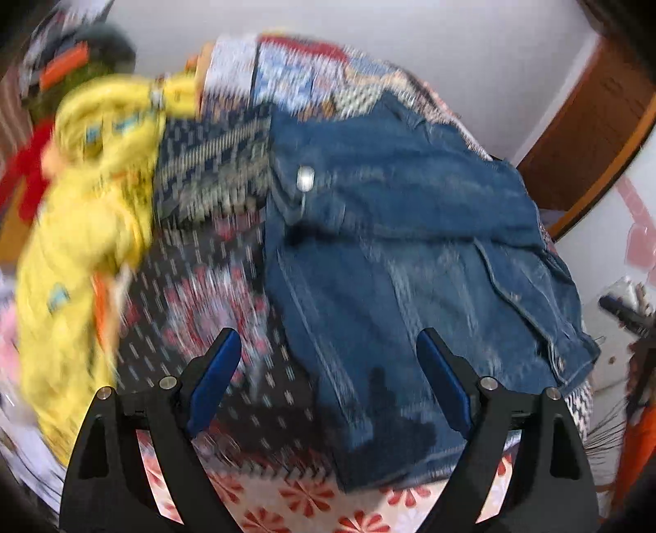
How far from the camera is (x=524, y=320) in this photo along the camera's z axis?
0.194m

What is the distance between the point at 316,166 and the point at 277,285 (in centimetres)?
13.0

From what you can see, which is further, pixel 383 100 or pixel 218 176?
pixel 383 100

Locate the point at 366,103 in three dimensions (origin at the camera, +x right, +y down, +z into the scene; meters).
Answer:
(0.073, -0.308, 0.406)

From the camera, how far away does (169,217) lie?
236 mm

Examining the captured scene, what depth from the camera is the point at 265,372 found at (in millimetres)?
193

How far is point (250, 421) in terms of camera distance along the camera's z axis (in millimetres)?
169

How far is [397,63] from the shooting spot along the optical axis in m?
1.066

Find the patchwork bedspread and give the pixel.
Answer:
(287, 496)

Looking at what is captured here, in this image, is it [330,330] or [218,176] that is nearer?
[330,330]

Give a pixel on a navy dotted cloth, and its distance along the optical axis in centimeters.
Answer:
[205,164], 26.9 centimeters

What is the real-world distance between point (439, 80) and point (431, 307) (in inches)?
65.09

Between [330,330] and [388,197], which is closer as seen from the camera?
[330,330]

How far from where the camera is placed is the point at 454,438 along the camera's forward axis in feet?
0.400

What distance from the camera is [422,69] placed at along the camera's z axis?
1.091 meters

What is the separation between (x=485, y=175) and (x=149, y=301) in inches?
20.67

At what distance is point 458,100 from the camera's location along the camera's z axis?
1275 mm

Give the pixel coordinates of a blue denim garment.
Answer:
(390,254)

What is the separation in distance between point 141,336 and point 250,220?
6.39 inches

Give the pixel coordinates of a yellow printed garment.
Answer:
(82, 230)

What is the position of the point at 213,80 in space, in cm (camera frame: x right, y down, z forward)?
(-21.7, -34.9, 34.4)
